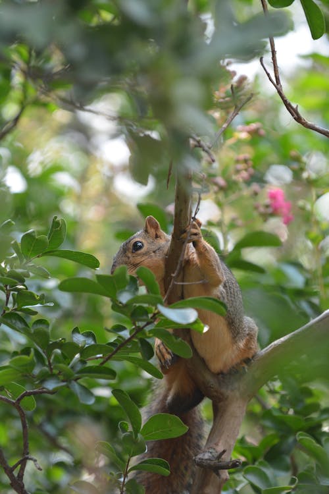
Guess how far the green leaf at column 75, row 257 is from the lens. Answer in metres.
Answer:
0.941 metres
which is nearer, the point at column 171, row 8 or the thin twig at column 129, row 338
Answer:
the point at column 171, row 8
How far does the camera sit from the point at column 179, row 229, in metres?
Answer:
0.968 metres
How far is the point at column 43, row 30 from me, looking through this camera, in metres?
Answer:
0.615 metres
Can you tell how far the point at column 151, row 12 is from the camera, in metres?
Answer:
0.635 metres
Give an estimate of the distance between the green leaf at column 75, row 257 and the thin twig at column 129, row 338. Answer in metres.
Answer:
0.111 metres
